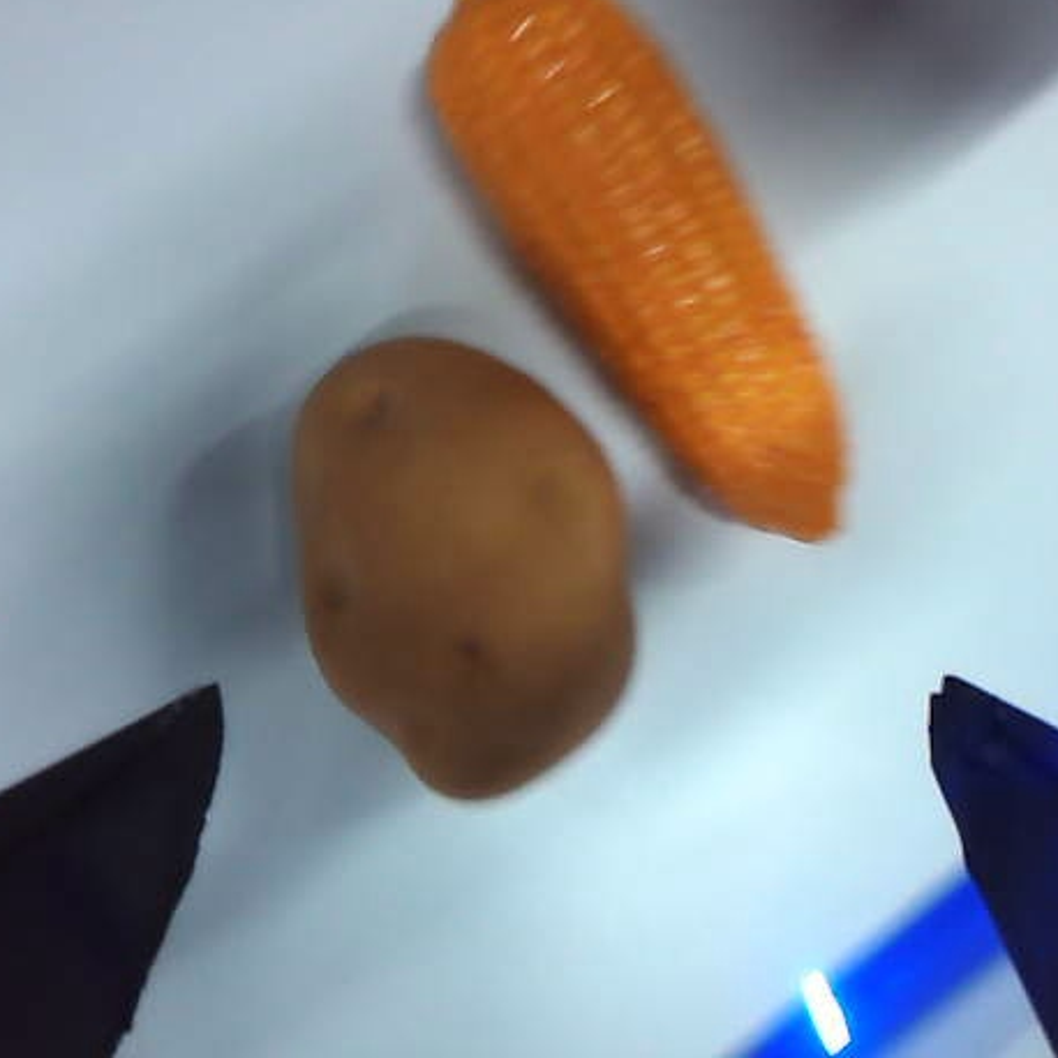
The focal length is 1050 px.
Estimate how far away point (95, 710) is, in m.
0.233
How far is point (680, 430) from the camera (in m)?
0.215
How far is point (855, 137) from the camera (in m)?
0.244
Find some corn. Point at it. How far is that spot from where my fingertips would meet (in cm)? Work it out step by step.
Where the fingertips would meet: pixel (580, 716), depth ~ 13.3 cm
Corn: pixel (576, 132), depth ~ 20.2 cm
Forward = object depth - fingertip depth = 20.2 - 13.3 = 6.9 cm
Right of the fingertips ~ -0.1 cm
Down from the fingertips ~ -9.9 cm
Distance = sqrt(forward**2 + right**2 + down**2) = sqrt(6.9**2 + (-0.1)**2 + (-9.9)**2) = 12.1 cm
